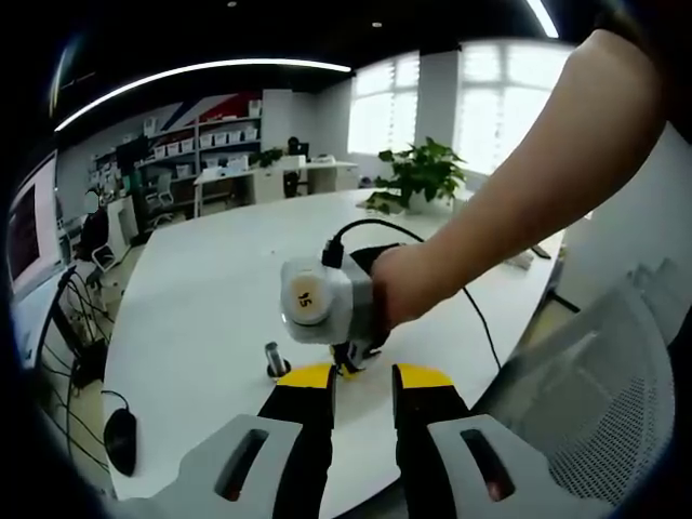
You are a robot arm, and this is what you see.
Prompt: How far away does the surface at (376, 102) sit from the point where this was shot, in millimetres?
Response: 3268 millimetres.

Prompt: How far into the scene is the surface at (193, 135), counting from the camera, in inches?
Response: 133.3 inches.

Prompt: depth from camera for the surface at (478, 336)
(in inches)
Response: 14.2 inches.

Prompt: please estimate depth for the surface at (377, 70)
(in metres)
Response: 2.999 metres.

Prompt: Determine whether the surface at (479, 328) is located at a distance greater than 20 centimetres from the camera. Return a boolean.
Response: True

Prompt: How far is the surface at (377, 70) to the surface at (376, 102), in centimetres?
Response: 67.9 centimetres.

